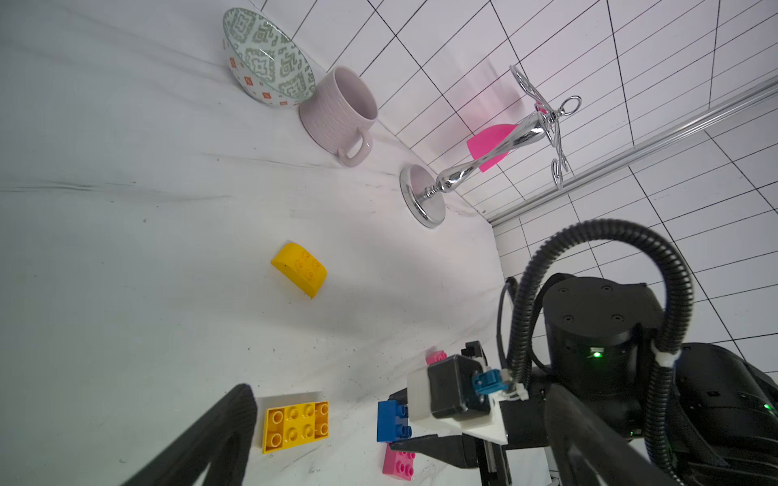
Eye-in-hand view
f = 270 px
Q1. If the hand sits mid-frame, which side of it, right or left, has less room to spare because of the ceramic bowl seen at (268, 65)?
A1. left

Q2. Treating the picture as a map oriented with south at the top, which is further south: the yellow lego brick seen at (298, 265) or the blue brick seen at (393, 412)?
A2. the yellow lego brick

